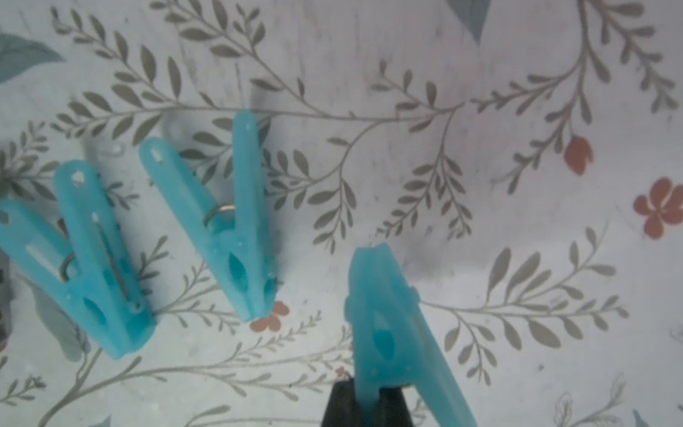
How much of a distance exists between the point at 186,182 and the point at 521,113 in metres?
0.097

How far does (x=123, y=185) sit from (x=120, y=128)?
0.63 inches

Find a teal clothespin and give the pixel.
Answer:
[384,323]

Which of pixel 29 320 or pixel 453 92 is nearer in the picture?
pixel 453 92

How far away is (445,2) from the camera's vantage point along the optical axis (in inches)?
3.67

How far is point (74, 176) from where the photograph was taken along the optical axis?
0.115m

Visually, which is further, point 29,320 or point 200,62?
point 29,320

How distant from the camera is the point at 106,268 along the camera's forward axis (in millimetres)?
114

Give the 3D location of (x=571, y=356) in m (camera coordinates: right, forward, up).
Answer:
(0.079, 0.122, -0.046)

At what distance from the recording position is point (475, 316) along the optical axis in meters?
0.120

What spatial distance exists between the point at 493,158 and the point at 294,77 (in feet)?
0.201

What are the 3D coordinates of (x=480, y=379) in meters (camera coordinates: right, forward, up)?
(0.049, 0.127, -0.054)

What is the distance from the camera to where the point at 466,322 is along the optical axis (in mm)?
121

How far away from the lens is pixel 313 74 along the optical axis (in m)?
0.101

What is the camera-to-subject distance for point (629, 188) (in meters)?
0.104

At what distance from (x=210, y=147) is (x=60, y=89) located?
4.4cm

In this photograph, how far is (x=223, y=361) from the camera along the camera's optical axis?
0.132m

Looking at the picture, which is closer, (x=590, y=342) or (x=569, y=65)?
(x=569, y=65)
